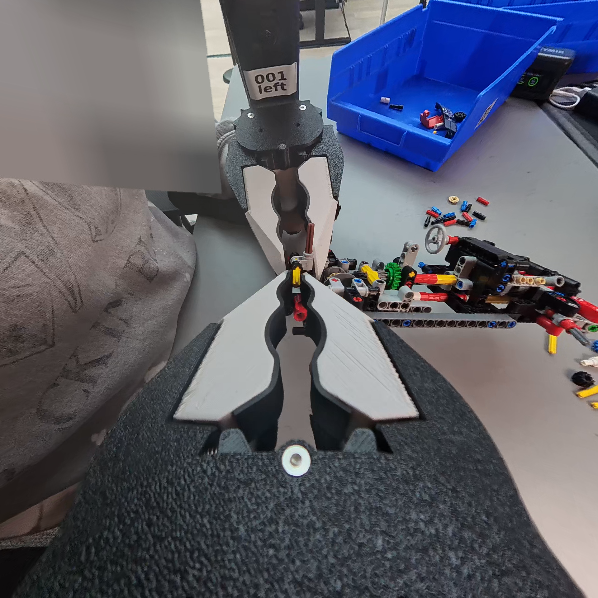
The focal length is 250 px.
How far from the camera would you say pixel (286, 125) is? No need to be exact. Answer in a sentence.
It's 20 cm away.
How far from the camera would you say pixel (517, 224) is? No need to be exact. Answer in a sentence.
It's 32 cm away.
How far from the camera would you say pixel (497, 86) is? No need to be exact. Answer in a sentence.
It's 31 cm away.
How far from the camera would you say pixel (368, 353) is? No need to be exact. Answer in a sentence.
It's 8 cm away.
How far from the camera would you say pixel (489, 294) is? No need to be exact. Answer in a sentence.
It's 18 cm away.
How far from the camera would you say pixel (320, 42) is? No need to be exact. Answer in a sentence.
It's 228 cm away.
